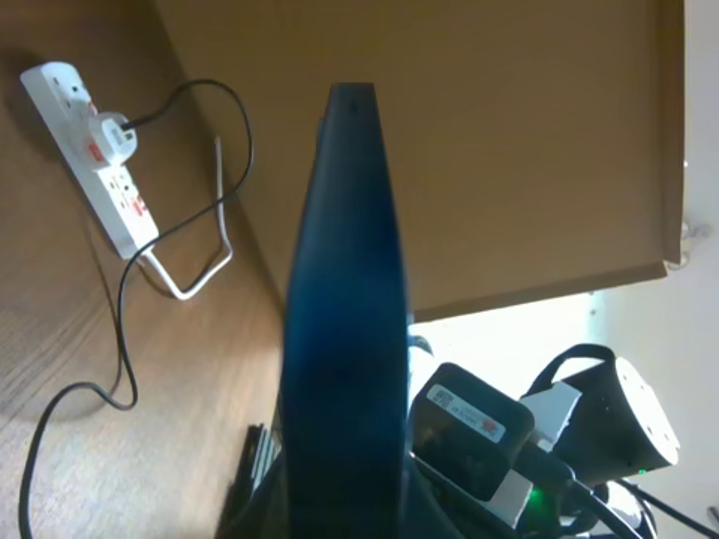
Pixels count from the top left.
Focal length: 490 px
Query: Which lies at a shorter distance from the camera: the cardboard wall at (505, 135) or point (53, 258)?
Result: That would be point (53, 258).
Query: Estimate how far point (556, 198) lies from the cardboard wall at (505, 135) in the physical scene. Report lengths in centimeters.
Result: Roughly 15.5 centimeters.
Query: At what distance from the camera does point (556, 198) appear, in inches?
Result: Somewhere near 35.0 inches.
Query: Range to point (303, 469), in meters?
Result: It's 0.062 meters away.
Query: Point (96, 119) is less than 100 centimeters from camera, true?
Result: Yes.
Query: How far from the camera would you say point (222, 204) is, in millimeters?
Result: Around 841 millimeters.
